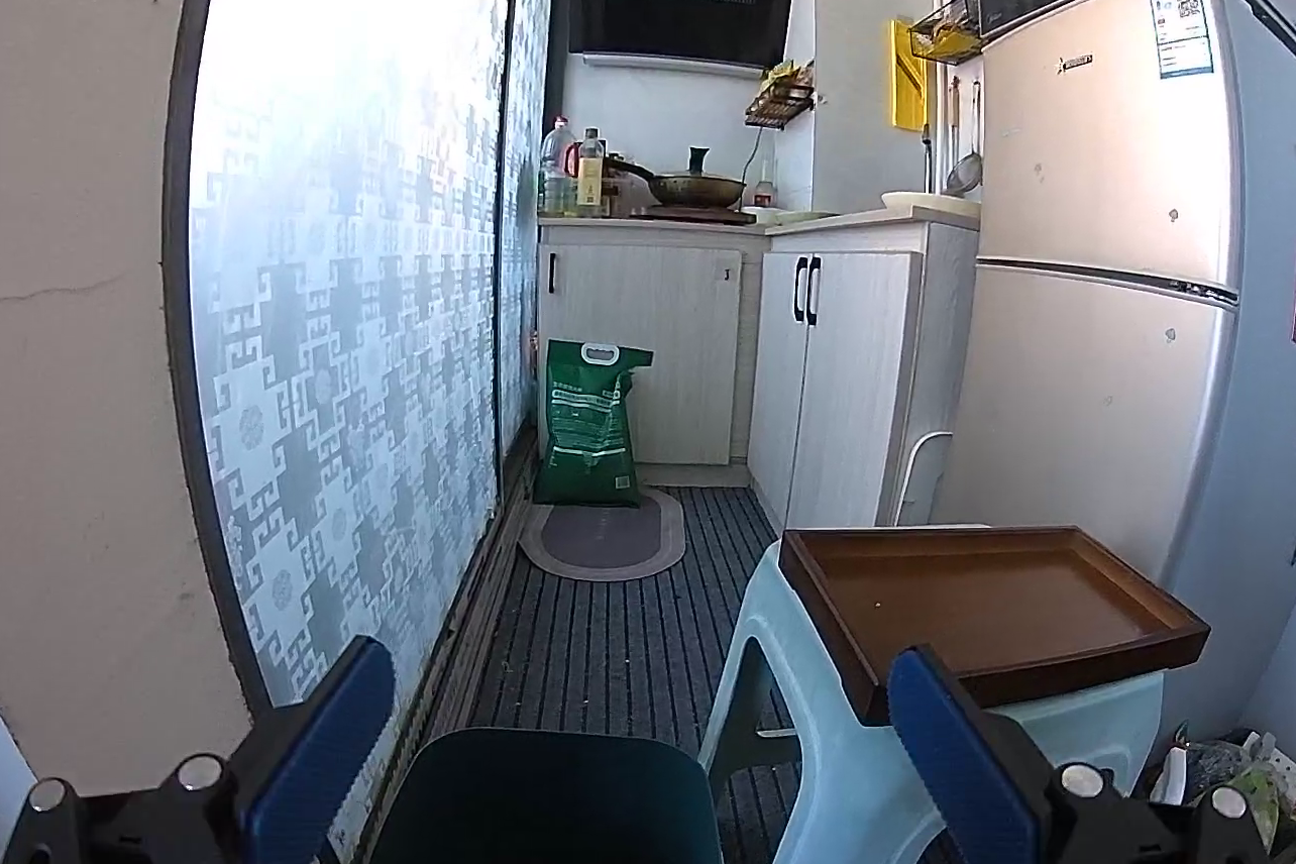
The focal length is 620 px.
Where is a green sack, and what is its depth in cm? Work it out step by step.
Location: (588, 463)
Edges: (588, 502), (599, 343)
Size in pixels = √((599 − 588)² + (502 − 343)²) = 159 px
Real size ≈ 41.5 cm
Distance from the camera = focal length × real size / size in pixels = 620 × 41.5 / 159 = 161.8 cm
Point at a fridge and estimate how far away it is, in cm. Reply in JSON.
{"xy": [1109, 414], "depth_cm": 43.9}
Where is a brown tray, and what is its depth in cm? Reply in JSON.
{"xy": [1032, 614], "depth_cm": 33.9}
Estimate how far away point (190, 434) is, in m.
0.26
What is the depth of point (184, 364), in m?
0.25
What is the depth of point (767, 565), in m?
0.46
